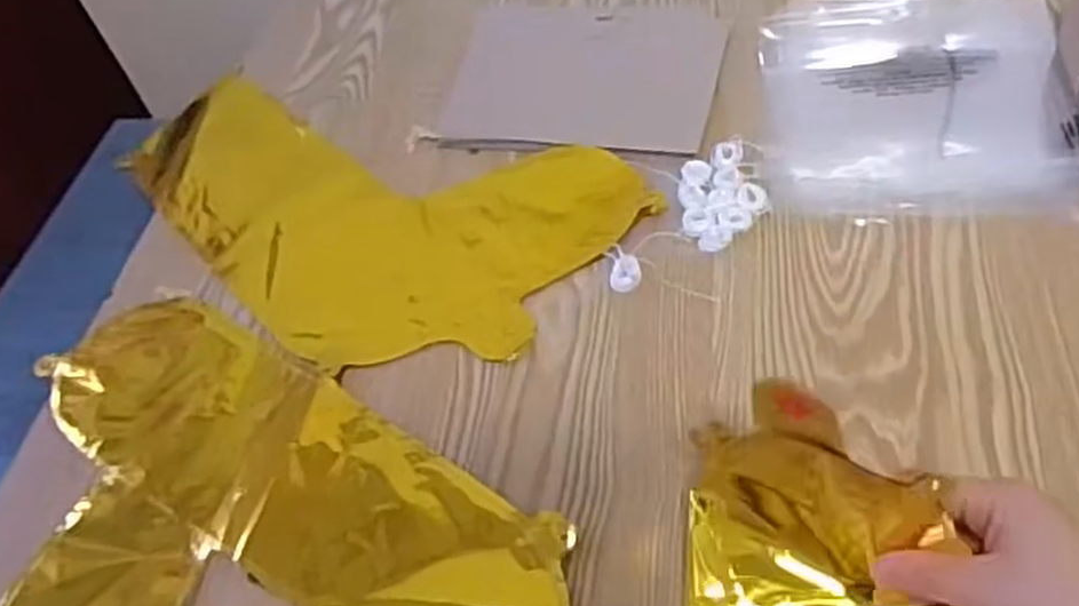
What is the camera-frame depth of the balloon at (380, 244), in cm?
63.7
